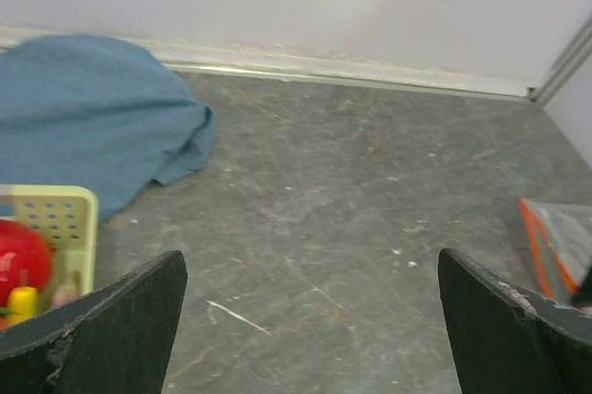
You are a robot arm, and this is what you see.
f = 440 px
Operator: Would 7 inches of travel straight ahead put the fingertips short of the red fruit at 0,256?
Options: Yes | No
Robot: No
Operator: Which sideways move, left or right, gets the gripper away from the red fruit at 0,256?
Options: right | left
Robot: right
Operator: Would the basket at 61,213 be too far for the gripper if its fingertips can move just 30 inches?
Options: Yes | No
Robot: No
